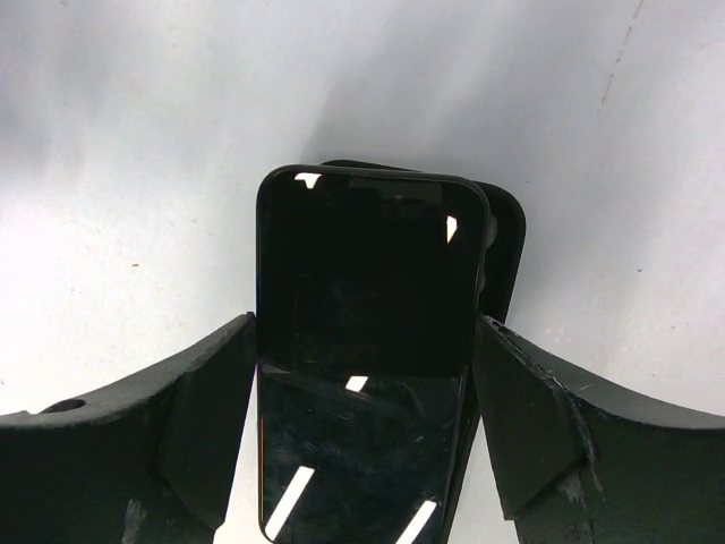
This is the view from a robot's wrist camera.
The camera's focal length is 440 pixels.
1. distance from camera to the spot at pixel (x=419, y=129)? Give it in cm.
14.8 cm
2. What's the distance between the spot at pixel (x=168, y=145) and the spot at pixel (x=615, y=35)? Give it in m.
0.155 m
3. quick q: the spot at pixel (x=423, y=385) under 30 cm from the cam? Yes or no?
Yes
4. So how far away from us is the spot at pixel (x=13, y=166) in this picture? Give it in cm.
17.9 cm
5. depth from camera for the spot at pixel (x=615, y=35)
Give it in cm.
13.2 cm
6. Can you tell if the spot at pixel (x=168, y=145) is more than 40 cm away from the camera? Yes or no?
No
